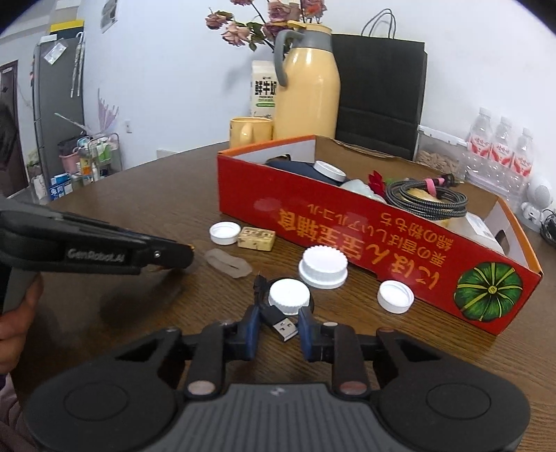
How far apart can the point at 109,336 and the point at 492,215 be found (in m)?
0.463

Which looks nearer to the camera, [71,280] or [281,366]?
[281,366]

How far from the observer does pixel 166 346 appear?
0.075m

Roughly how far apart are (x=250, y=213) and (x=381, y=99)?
45.6 centimetres

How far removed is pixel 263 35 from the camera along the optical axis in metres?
0.517

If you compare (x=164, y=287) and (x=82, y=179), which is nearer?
(x=164, y=287)

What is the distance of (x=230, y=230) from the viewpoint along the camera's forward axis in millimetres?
249

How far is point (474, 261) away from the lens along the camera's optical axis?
0.150 m

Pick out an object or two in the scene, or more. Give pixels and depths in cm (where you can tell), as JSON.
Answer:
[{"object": "white cap", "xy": [289, 296], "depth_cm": 17.2}, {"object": "red cardboard box", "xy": [365, 229], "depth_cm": 19.8}, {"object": "coiled black USB cable", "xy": [283, 325]}]

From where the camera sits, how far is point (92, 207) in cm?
30.9

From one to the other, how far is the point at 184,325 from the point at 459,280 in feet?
0.681

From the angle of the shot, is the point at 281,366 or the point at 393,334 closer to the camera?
the point at 393,334

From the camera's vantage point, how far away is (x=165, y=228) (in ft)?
0.876

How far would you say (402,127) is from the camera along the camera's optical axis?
1.580 ft

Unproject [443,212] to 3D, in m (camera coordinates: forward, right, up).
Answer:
(0.191, 0.144, 0.034)

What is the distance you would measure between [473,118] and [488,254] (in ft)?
1.833

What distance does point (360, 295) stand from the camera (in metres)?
0.200

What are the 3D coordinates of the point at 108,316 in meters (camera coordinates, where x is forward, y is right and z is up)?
(0.162, -0.129, -0.050)
